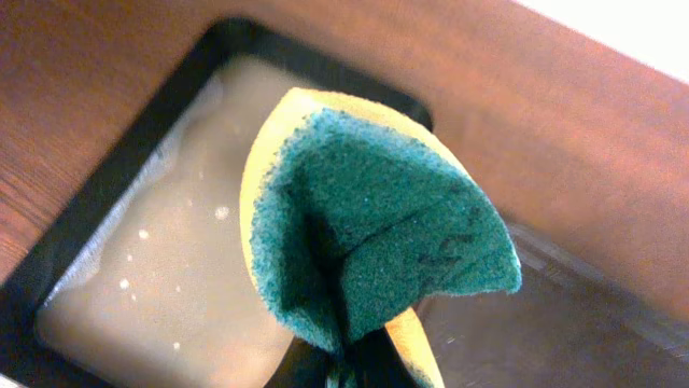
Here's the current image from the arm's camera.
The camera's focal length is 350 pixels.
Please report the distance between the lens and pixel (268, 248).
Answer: ~6.7 cm
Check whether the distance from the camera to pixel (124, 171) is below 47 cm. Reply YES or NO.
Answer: YES
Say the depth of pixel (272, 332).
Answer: ~24.0 cm
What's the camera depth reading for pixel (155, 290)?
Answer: ~24.0 cm
